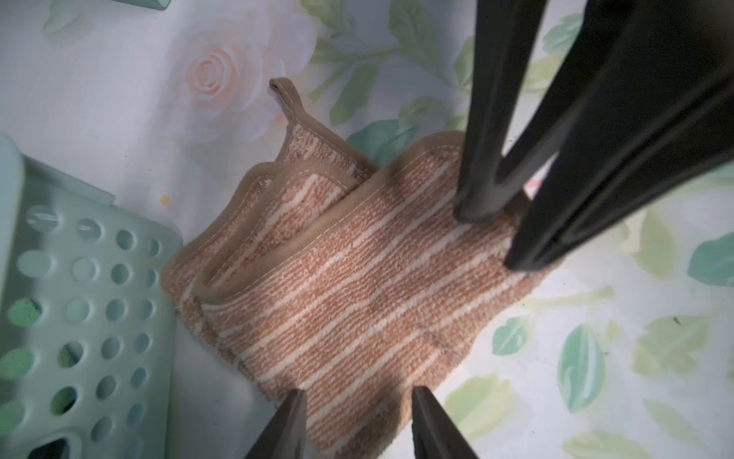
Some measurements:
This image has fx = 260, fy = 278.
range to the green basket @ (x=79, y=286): 10.0 cm
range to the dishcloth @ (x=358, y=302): 12.1 cm
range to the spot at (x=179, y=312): 14.4 cm
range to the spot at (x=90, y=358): 10.3 cm
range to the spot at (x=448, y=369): 11.7 cm
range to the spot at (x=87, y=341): 10.2 cm
